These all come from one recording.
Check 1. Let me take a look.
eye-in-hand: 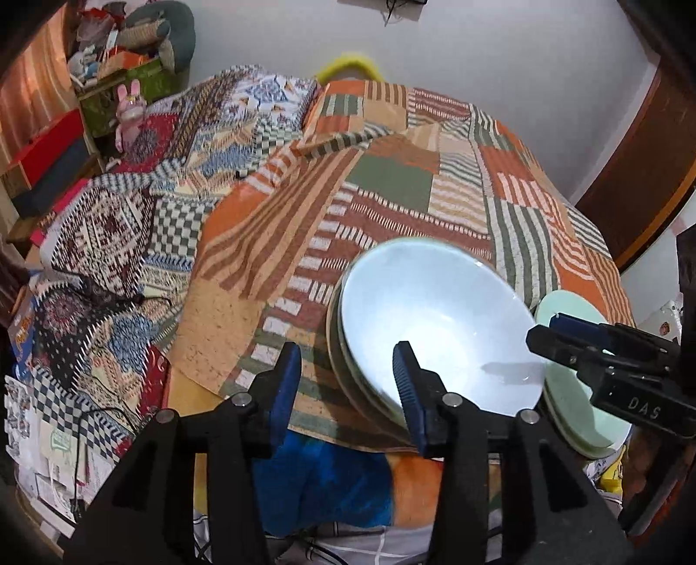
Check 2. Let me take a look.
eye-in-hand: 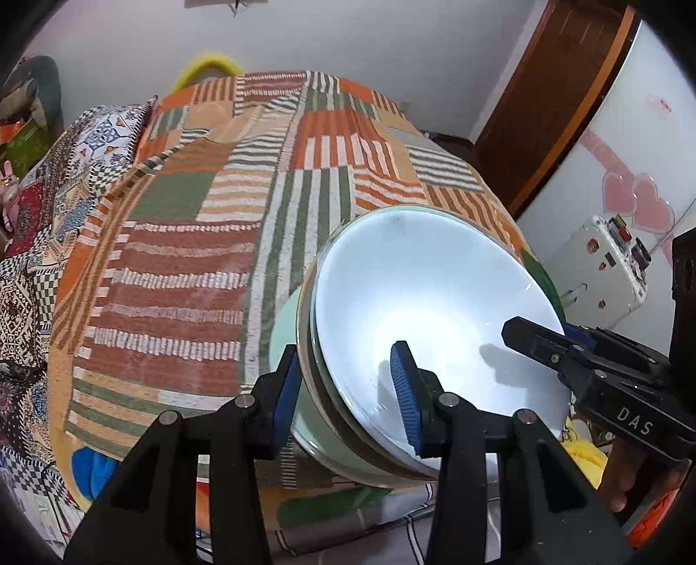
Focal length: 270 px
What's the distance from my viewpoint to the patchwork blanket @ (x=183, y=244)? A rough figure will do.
About 25 cm
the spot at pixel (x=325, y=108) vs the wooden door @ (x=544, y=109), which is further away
The wooden door @ (x=544, y=109)
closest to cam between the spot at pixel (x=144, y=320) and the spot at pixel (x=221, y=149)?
The spot at pixel (x=144, y=320)
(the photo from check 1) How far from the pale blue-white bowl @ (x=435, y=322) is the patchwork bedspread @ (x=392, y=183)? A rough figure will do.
About 22 cm
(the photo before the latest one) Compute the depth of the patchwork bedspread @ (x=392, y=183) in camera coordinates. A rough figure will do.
About 33 cm
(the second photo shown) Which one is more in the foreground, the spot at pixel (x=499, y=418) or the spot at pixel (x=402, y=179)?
The spot at pixel (x=499, y=418)
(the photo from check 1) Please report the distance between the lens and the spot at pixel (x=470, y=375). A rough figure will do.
About 16 cm
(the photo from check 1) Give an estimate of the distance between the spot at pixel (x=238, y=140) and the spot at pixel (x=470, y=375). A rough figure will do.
About 56 cm
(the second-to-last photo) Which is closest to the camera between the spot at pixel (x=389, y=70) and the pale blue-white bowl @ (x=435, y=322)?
The pale blue-white bowl @ (x=435, y=322)
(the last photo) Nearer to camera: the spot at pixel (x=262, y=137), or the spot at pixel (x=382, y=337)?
The spot at pixel (x=382, y=337)
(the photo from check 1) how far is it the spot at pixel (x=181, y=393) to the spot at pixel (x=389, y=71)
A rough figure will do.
About 154 cm
